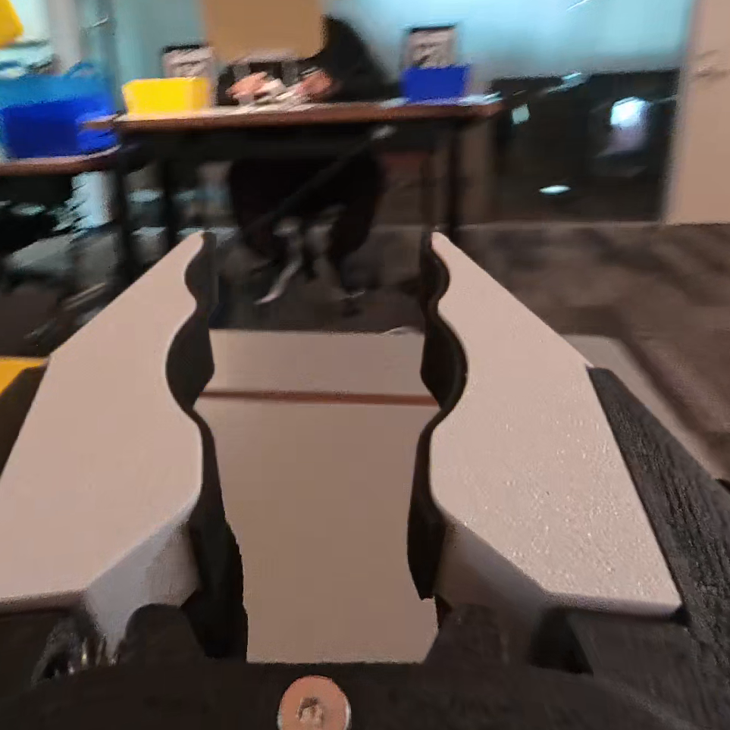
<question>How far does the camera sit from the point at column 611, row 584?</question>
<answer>0.07 meters</answer>
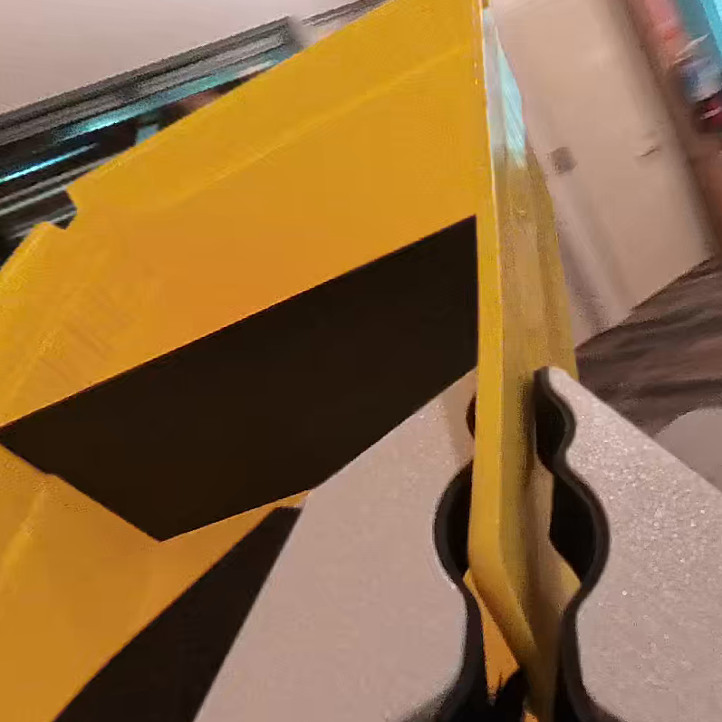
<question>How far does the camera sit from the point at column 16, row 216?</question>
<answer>4.03 meters</answer>
